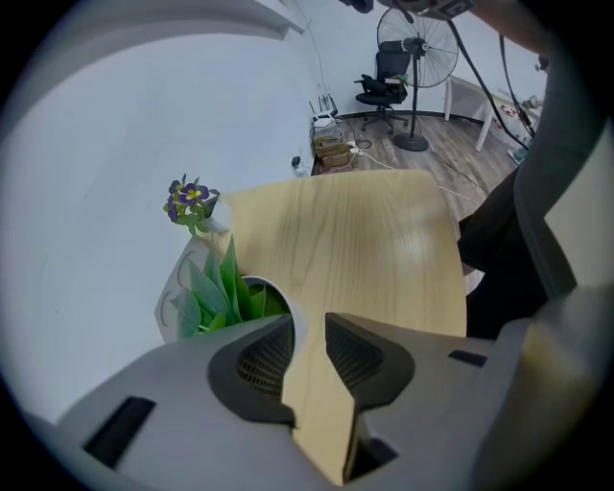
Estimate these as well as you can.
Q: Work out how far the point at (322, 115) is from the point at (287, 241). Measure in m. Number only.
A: 1.687
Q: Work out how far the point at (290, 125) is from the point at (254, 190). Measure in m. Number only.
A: 0.913
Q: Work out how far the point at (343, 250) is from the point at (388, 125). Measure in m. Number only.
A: 2.341
